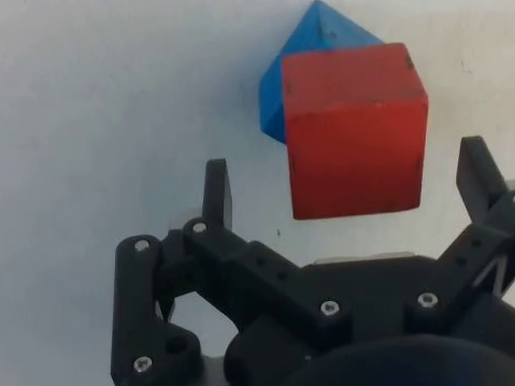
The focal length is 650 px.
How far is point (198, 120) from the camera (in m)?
0.339
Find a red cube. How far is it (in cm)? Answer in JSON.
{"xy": [353, 130], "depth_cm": 22.4}
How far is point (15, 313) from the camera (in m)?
0.433
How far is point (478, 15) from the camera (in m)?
0.304
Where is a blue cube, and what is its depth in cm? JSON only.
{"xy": [297, 40], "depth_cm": 29.5}
